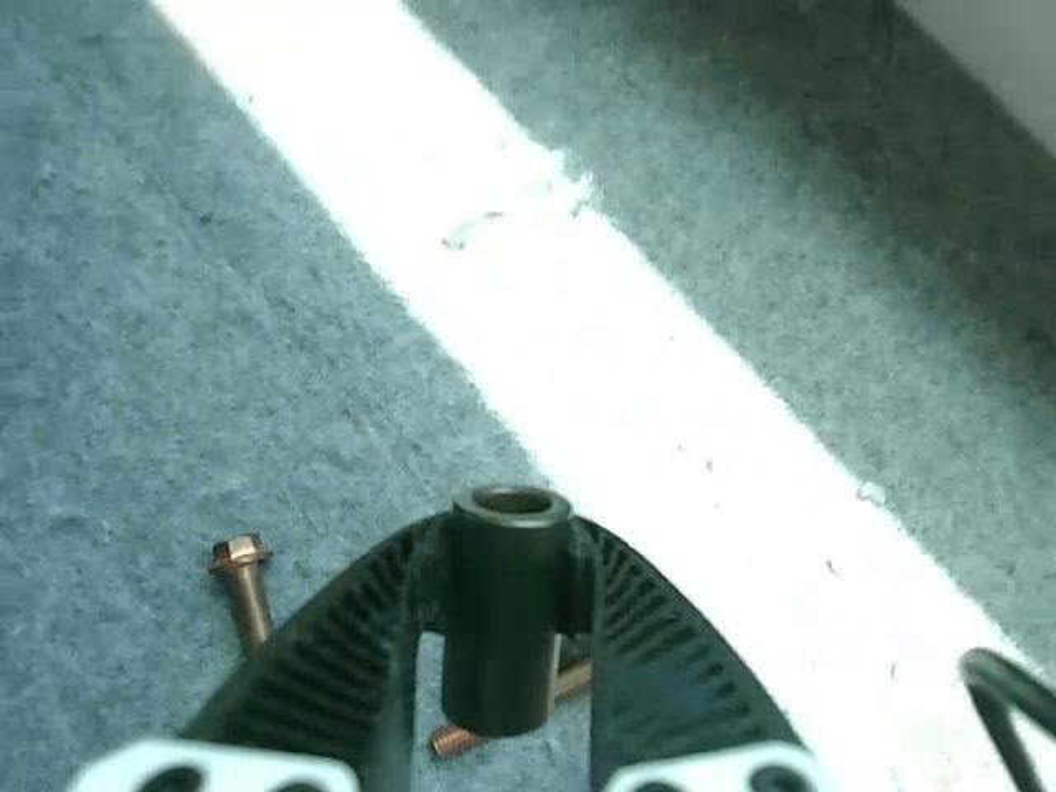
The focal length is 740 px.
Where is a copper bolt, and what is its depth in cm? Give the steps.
Position in the image: (240, 556)
Opposite edges: (240, 537), (242, 649)
Apparent size = sqrt((242 - 240)**2 + (649 - 537)**2) = 112 px
Actual size ~ 3.9 cm
Depth = focal length * actual size / apparent size = 740 * 3.9 / 112 = 25.8 cm
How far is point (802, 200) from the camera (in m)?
0.32
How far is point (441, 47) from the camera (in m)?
0.31
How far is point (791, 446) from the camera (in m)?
0.29
